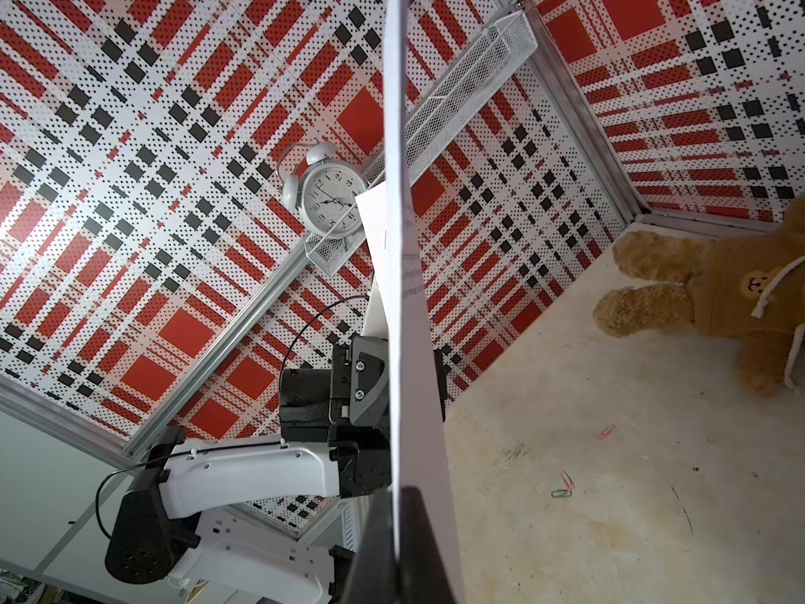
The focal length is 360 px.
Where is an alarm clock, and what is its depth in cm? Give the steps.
Position in the image: (320, 194)
Endpoints: (302, 222), (353, 167)
Span in pixels = √((353 - 302)² + (222 - 167)²) = 75 px
Physical span ≈ 10.9 cm
Depth = focal length × physical span / span in pixels = 360 × 10.9 / 75 = 52.3 cm
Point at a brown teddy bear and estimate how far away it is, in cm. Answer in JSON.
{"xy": [769, 290], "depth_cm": 38.3}
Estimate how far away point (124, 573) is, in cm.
37.0
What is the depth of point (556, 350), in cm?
65.2
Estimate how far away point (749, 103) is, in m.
0.434
